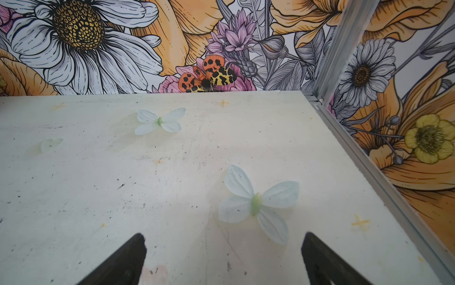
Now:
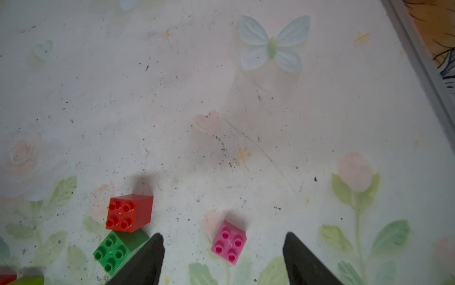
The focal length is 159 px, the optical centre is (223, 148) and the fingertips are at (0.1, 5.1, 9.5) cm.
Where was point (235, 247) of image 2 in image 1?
out of view
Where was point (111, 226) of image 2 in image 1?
out of view
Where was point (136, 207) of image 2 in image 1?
out of view
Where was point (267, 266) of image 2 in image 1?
out of view
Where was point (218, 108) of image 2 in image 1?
[171, 263]
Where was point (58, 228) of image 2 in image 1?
out of view
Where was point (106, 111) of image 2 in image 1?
[45, 220]
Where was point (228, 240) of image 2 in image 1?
out of view
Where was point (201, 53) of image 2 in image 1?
[180, 188]
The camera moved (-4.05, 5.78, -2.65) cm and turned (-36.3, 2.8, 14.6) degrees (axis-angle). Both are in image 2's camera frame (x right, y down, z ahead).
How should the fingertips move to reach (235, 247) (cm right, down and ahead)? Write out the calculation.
In image 1: out of view, so can't triangulate
Estimated depth: about 18.0 cm
Right of the camera: about 1.4 cm
Down from the camera: about 10.3 cm
Offset = (right, down, depth) - fingertips = (1.4, 10.3, 18.0) - (0.1, 5.1, 9.5) = (1.3, 5.2, 8.5) cm
Between the fingers? no
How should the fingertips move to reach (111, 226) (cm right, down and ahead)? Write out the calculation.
In image 1: out of view, so can't triangulate
Estimated depth: about 17.8 cm
Right of the camera: about -12.5 cm
Down from the camera: about 8.0 cm
Offset = (right, down, depth) - fingertips = (-12.5, 8.0, 17.8) - (0.1, 5.1, 9.5) = (-12.6, 2.9, 8.3) cm
Between the fingers? no
